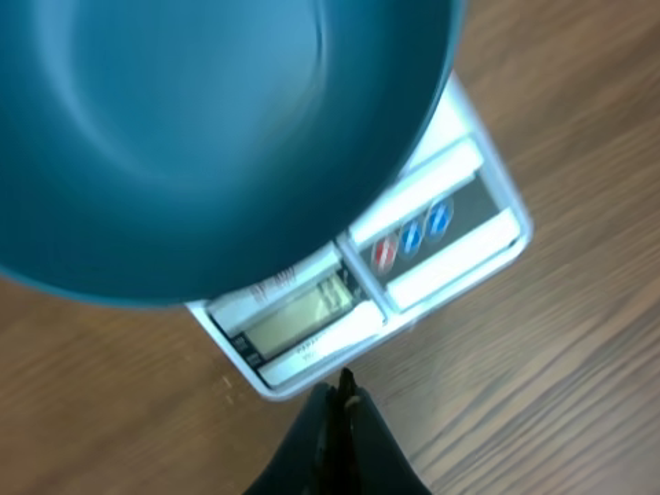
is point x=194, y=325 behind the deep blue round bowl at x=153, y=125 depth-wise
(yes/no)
yes
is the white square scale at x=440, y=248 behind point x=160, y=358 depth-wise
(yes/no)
no
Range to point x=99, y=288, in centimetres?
Looks like 13.4 centimetres.
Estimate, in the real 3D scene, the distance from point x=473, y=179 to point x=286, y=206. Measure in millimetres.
~87 millimetres
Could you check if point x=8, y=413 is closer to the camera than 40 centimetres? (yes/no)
yes
